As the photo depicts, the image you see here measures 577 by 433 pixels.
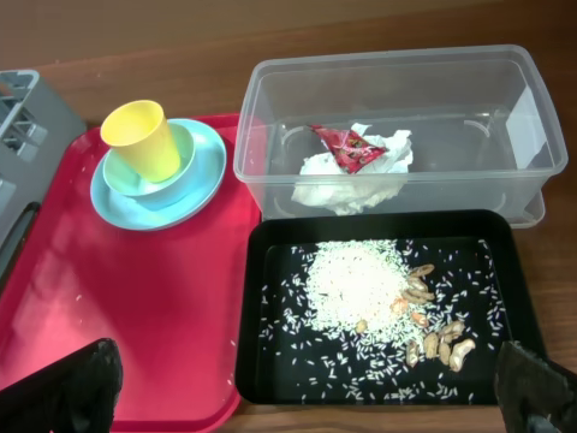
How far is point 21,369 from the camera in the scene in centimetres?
43.0

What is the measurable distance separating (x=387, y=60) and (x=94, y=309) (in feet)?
1.455

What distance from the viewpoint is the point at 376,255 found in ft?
1.396

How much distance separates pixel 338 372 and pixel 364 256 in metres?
0.124

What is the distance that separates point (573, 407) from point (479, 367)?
332 mm

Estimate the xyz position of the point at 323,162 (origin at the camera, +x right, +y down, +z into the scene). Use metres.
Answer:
(0.044, -0.065, 0.473)

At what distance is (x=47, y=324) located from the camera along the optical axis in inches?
17.86

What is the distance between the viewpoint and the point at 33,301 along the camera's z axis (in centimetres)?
47.2

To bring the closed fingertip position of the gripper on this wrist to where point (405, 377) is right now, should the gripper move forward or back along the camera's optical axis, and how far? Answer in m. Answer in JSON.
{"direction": "forward", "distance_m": 0.265}

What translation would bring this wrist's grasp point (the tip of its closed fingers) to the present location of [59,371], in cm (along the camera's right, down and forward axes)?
(-4.8, -0.5, -1.9)

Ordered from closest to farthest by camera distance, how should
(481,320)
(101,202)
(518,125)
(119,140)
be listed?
(481,320) < (518,125) < (119,140) < (101,202)

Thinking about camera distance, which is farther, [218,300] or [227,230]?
[227,230]

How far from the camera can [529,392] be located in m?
0.078

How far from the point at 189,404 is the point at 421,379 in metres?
0.223

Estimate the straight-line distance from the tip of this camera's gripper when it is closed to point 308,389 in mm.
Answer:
304

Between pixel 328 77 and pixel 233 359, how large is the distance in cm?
34.1

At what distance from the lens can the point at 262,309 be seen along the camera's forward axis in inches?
16.42

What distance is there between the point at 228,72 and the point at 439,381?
53.9cm

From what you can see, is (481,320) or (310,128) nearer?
(481,320)

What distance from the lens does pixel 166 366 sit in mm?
405

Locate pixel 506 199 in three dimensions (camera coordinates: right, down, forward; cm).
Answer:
(22.2, -1.8, 38.3)

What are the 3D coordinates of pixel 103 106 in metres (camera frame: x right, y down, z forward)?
(-0.300, -0.180, 0.648)

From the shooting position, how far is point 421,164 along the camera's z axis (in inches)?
18.83

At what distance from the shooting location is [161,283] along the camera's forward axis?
0.457m

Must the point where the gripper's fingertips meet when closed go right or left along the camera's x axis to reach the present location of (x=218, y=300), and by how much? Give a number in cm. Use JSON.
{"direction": "left", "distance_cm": 8.1}

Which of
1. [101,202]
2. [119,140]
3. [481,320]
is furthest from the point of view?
[101,202]

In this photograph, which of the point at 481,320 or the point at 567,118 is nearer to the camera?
the point at 481,320
